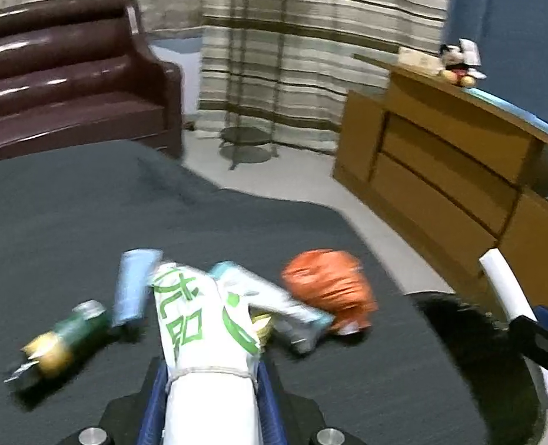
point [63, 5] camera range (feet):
5
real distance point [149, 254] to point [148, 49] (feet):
6
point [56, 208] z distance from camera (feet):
1
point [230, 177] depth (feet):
6
